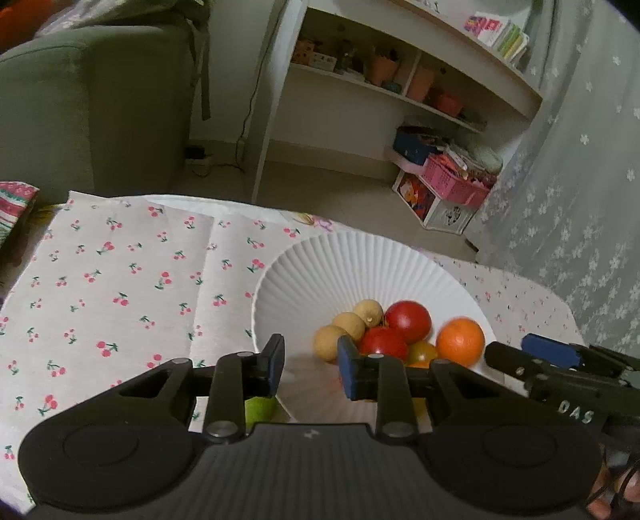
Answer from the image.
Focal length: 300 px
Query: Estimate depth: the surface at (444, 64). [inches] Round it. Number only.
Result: 37
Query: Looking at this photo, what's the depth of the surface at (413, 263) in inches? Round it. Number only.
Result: 11
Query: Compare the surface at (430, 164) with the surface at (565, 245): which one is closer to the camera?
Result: surface at (565, 245)
